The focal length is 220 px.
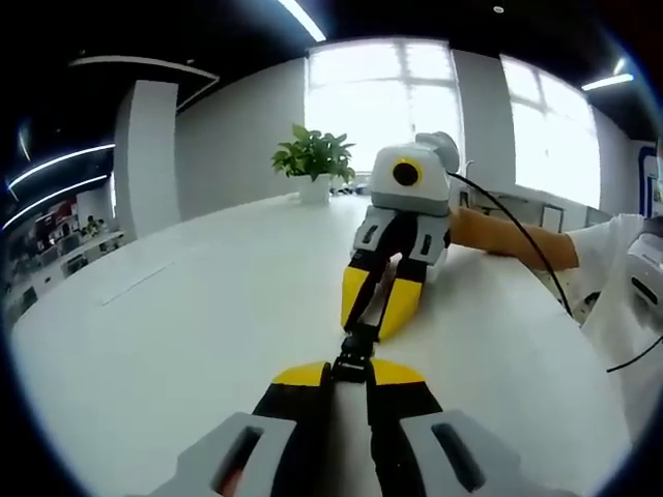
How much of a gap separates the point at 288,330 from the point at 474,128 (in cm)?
261.4

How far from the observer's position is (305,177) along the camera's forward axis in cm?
86.9

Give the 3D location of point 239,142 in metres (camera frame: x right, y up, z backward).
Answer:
(-1.280, 1.493, -2.287)

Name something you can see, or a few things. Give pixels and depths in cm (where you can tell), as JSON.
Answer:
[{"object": "potted plant", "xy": [313, 161], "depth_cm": 84.9}, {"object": "black buckle", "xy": [355, 345], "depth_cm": 13.2}, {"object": "white table", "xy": [155, 342]}]

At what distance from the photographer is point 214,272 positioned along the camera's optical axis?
0.868 feet

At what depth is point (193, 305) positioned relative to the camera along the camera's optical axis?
0.186 meters

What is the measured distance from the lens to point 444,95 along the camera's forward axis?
1718 mm

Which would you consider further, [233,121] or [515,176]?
[233,121]

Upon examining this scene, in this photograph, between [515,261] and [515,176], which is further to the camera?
[515,176]

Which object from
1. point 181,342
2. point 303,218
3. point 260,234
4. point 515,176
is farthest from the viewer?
point 515,176

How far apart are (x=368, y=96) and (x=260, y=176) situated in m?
1.582

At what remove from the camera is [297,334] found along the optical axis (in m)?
0.155

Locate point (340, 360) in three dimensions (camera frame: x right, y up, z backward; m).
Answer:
(0.000, -0.058, -0.117)

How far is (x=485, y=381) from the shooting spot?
0.098m

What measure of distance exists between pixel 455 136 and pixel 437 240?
246.7cm

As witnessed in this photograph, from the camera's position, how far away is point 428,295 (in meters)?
0.198

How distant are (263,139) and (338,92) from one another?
1.043 m

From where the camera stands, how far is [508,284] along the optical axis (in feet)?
0.659
